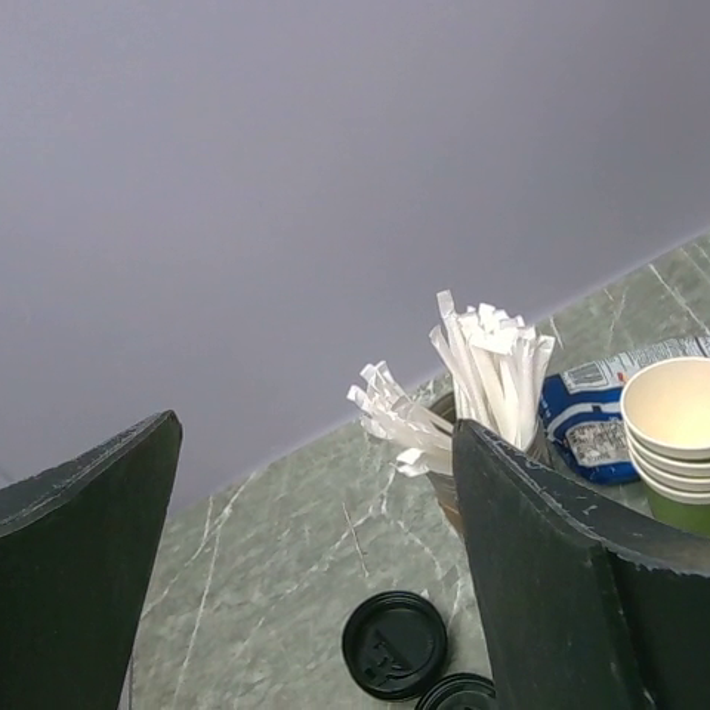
In camera coordinates, the coffee lid at (395, 632) has a depth of fifty-two centimetres.
The lateral move that lines the hand up with the coffee lid at (395, 632) is six centimetres right.
